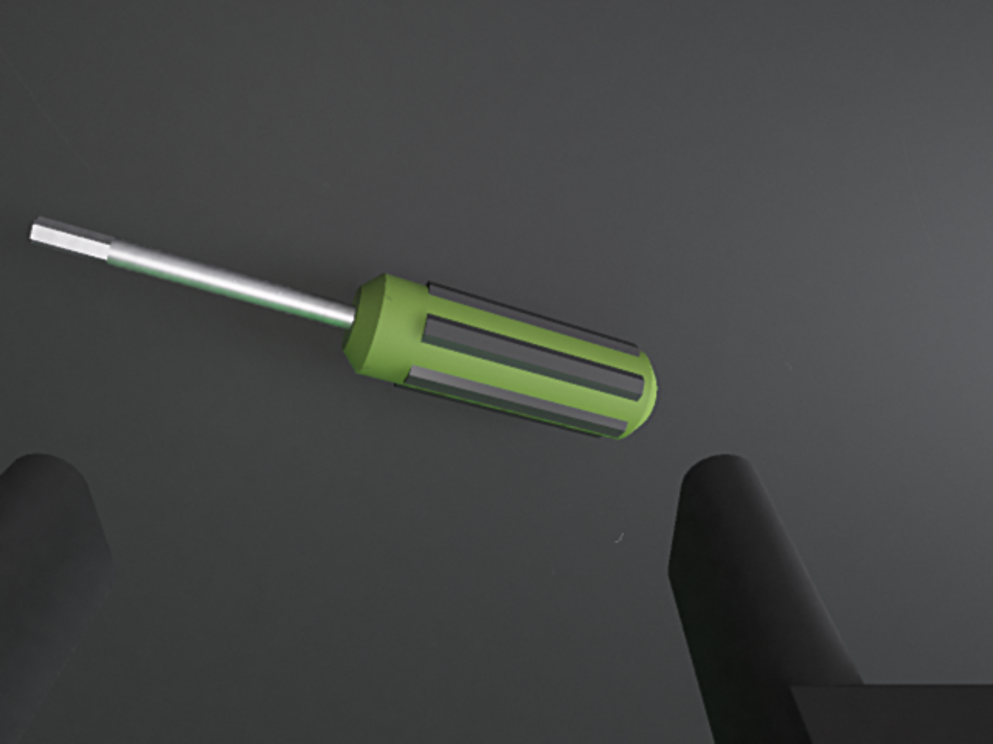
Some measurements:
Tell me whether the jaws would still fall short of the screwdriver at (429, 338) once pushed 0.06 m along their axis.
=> no
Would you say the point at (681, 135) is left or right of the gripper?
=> right
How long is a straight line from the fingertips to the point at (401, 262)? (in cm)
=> 5.1 cm
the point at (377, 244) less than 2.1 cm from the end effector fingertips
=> no
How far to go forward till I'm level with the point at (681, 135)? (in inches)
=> 2.6 in
